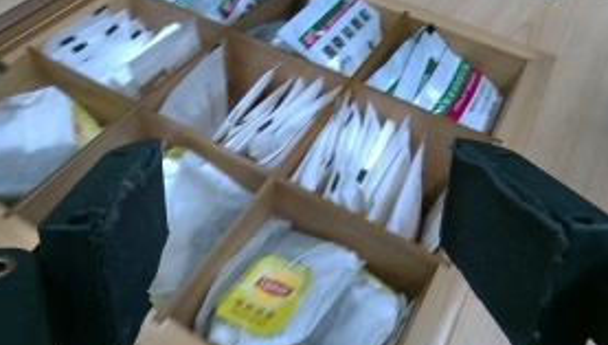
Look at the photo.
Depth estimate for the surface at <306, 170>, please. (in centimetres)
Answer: 18.7 cm.
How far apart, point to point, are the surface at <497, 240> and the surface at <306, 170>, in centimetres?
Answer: 11.1 cm.
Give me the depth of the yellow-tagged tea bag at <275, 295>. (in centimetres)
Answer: 16.6 cm.
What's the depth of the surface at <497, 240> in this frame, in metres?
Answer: 0.081 m.
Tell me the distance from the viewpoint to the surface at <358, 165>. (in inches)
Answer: 7.9 in.
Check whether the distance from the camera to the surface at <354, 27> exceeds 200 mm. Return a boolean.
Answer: True
